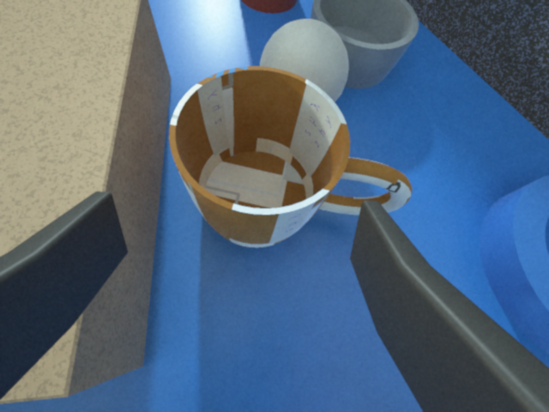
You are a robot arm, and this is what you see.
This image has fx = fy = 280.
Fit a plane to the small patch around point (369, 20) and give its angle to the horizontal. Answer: 83°
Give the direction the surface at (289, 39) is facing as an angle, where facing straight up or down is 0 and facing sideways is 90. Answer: 30°
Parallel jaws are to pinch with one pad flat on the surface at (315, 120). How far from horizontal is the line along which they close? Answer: 1°
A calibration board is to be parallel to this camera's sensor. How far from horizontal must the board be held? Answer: 24°
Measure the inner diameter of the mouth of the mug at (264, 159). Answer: 69mm
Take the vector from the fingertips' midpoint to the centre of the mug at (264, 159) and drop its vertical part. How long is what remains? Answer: 45mm
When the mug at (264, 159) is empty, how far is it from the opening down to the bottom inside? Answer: 59mm
